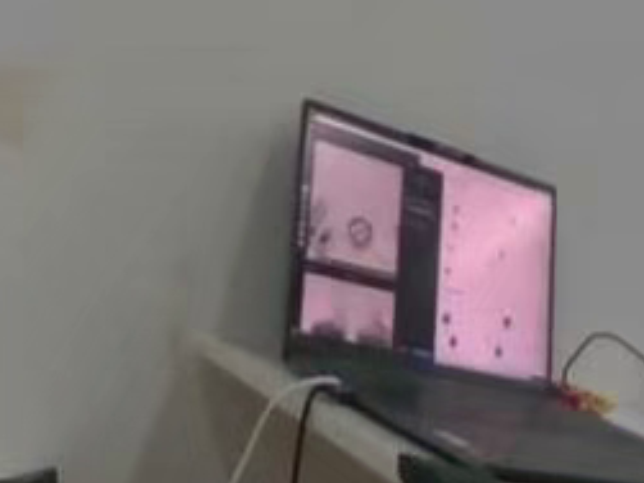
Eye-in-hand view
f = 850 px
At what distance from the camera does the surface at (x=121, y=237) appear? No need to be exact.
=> 79 centimeters
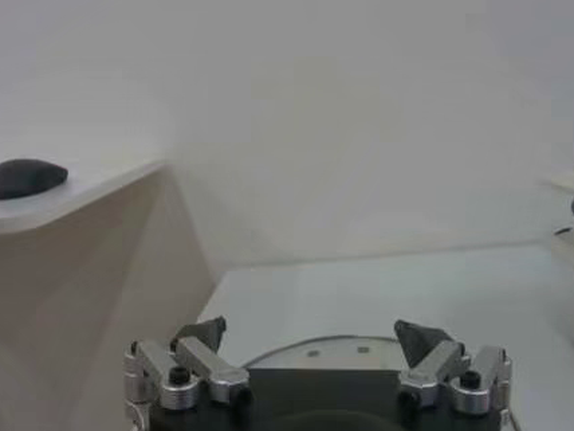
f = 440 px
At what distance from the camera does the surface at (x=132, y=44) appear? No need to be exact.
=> 67 centimeters
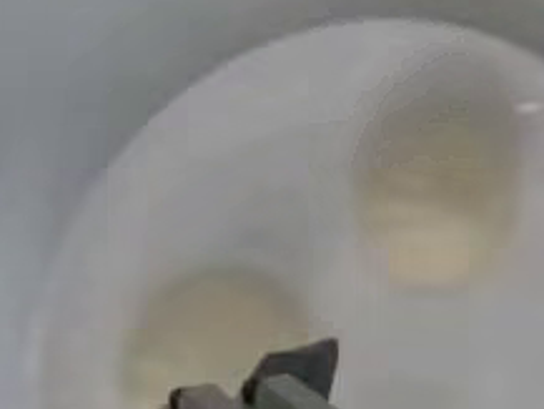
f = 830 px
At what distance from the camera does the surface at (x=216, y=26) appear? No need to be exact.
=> 37 centimeters
